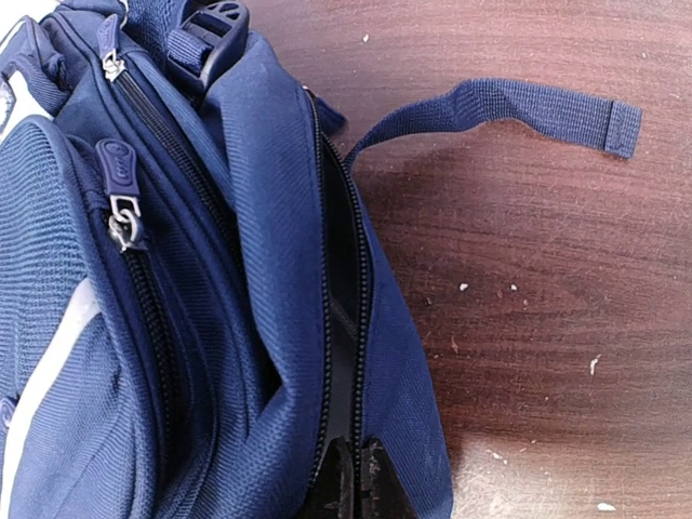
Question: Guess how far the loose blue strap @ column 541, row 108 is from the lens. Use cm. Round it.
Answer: 14

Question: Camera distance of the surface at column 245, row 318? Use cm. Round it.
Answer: 9

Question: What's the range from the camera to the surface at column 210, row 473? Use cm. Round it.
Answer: 7

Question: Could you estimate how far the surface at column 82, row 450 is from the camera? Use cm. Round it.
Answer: 7

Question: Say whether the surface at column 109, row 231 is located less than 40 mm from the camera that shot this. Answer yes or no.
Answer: no

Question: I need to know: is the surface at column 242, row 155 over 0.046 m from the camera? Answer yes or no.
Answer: yes

